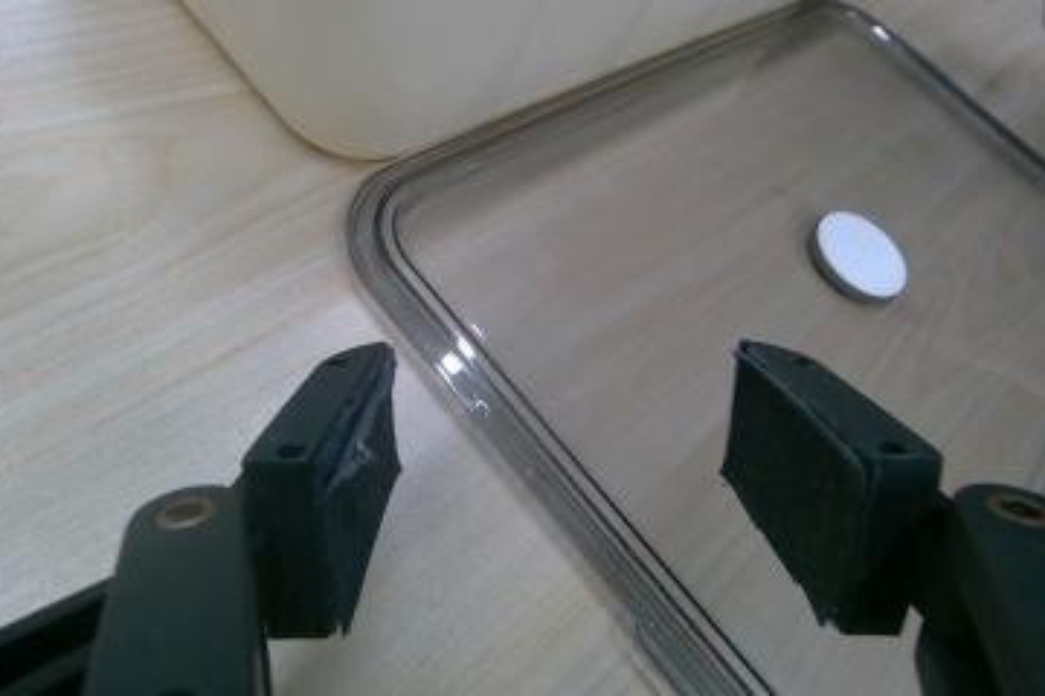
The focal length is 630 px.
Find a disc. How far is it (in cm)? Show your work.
Location: (860, 256)
Opposite edges: (817, 226), (898, 291)
Size in the image = √((898 - 817)² + (291 - 226)²) = 104 px
Real size ≈ 3.4 cm
Depth = focal length × real size / size in the image = 630 × 3.4 / 104 = 20.6 cm
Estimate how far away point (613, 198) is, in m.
0.20
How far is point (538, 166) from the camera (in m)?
0.20
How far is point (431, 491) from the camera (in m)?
0.14
